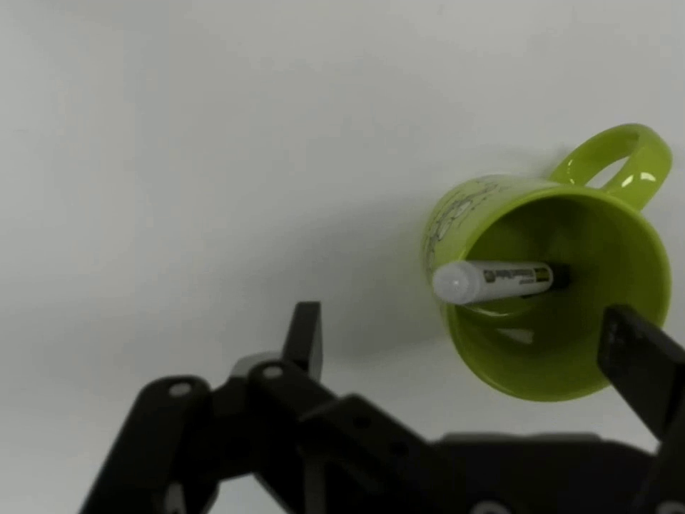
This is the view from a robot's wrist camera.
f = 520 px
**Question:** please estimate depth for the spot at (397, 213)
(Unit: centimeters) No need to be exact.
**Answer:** 29 cm

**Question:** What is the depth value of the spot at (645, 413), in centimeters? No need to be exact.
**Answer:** 13 cm

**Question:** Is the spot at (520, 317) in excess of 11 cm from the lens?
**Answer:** yep

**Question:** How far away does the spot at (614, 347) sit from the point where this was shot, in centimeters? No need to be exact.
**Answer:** 15 cm

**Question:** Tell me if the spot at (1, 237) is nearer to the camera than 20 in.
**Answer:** yep

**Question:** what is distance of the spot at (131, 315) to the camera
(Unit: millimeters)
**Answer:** 305 mm

